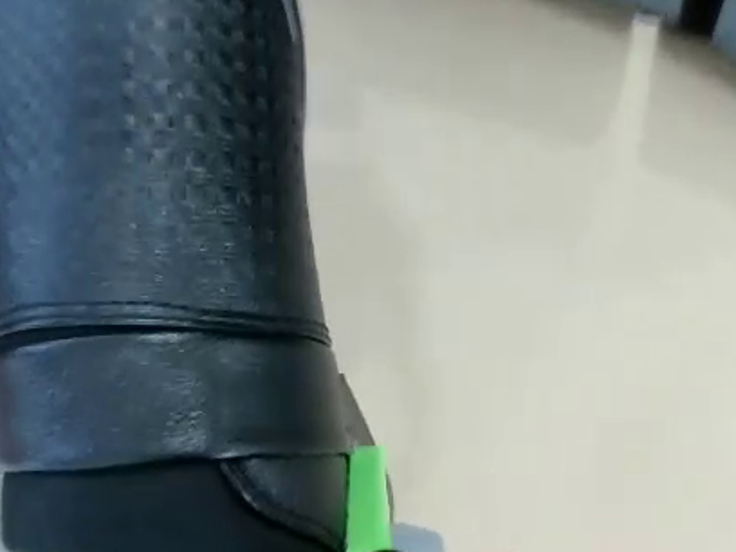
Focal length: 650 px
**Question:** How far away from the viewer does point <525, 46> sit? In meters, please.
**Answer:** Approximately 0.34 m.

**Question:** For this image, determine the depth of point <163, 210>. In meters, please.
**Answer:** The depth is 0.10 m.

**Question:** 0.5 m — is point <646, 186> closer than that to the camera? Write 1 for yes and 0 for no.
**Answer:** 1

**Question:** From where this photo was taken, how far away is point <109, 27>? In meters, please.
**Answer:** Somewhere near 0.10 m.

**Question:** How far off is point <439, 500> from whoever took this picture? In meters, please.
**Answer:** Roughly 0.38 m from the viewpoint.

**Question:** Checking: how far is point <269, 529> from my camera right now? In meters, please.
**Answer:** Estimated at 0.10 m.

